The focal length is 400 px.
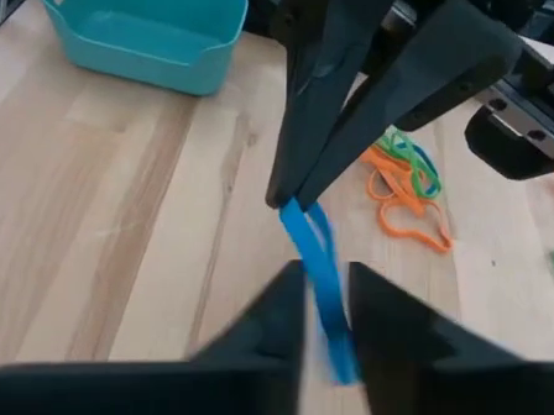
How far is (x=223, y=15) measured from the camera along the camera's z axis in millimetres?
377

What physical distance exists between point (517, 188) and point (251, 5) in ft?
1.073

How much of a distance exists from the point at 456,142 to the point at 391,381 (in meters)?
0.391

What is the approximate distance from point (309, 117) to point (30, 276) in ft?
0.711

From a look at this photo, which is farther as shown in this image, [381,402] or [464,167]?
[464,167]

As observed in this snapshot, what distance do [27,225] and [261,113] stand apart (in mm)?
206

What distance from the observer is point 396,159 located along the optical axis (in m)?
0.357

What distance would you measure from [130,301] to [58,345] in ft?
0.143

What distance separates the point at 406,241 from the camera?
1.057 feet

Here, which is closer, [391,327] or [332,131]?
[391,327]

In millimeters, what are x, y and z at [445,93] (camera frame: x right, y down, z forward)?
(57, -39, 133)

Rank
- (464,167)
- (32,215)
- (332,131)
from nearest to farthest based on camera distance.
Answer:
1. (332,131)
2. (32,215)
3. (464,167)

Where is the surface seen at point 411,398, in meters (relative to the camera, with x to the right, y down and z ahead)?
(0.021, 0.030, 0.062)

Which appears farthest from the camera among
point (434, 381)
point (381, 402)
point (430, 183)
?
point (430, 183)

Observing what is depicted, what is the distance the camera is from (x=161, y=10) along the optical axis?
15.26 inches

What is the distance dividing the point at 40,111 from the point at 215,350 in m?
0.323

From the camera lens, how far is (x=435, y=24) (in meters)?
0.114

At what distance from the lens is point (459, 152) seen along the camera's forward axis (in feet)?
1.316

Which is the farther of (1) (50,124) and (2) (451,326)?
(1) (50,124)

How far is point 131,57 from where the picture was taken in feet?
1.063

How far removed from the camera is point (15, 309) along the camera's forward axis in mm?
234

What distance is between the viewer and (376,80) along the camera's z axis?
12.1cm

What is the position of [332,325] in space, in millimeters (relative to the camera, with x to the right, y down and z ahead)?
(13, 28, 96)
